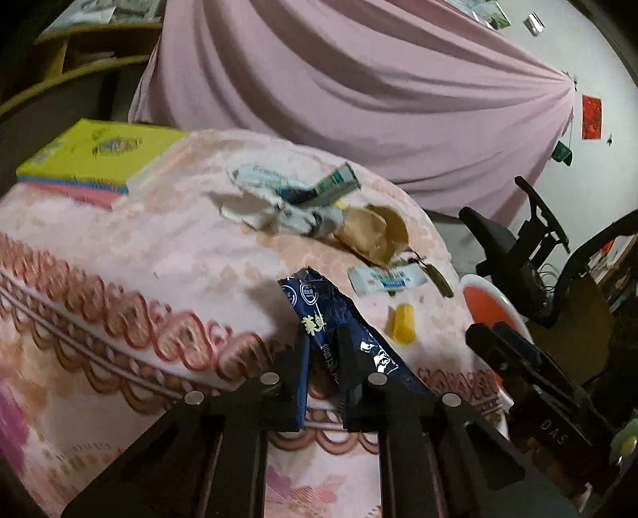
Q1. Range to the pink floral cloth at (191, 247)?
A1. About 140 millimetres from the camera.

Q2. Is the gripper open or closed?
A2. Partly open, around a wrapper

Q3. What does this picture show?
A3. A black two-jaw gripper reaches over a surface covered with a patterned cloth, where wrappers, a small tube and some books lie, with a pink sheet hanging behind and a black office chair to the right.

